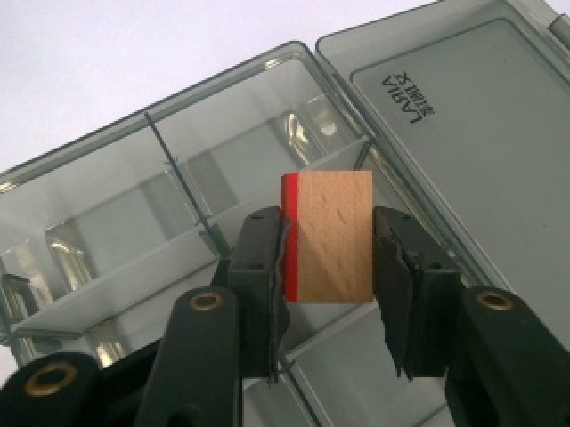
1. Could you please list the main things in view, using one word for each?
Block, box, gripper
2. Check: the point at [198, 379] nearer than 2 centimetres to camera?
Nope.
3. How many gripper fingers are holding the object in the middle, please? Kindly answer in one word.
Two
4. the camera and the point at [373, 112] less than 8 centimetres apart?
Nope.
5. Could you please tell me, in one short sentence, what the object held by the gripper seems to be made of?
It seems to be made of wood, with a red strip along one side.
